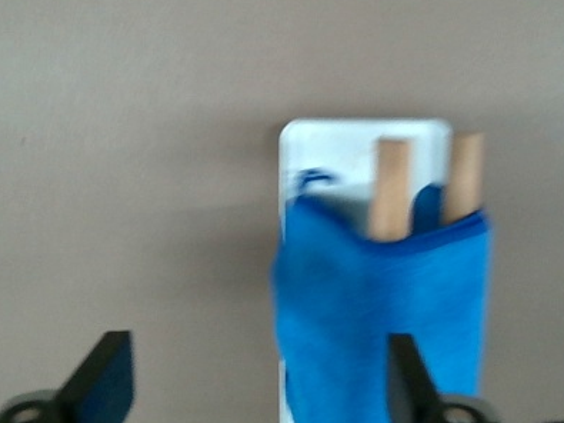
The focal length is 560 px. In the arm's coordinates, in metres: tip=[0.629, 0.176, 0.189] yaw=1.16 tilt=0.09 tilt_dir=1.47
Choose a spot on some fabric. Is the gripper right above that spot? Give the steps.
Fabric: pixel (347, 290)
Going straight down, the gripper lands at: (251, 246)
Error right in the picture ≈ 0.042 m
Error up in the picture ≈ 0.001 m
Picture right, in the arm's axes = (cos(yaw), sin(yaw)) = (cos(1.16), sin(1.16)) = (0.399, 0.917)
Picture up, in the arm's axes = (-sin(yaw), cos(yaw)) = (-0.917, 0.399)
Move = error right × picture right + error up × picture up = 0.042 × (0.399, 0.917) + 0.001 × (-0.917, 0.399) = (0.016, 0.039) m
New position = tip + move = (0.629, 0.176) + (0.016, 0.039) = (0.645, 0.215) m
Length of the move = √(0.016² + 0.039²) = 0.042 m
Lined up (within 0.02 m)? 0.042 ≥ 0.02, so no
